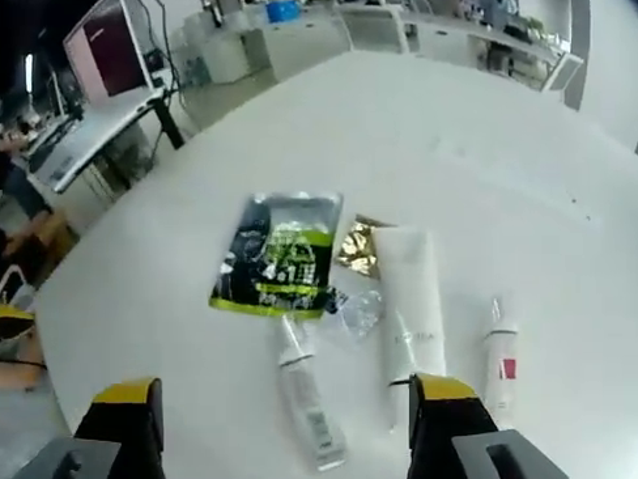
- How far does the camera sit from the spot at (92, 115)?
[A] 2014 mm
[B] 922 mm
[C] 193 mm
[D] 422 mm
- [D] 422 mm
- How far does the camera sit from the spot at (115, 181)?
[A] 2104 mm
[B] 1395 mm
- [B] 1395 mm
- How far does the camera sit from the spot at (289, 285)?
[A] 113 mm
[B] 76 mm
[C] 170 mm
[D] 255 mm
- [D] 255 mm
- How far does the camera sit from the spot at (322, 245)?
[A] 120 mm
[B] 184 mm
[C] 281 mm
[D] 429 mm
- [C] 281 mm
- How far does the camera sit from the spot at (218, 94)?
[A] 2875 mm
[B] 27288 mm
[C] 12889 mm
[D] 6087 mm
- [A] 2875 mm
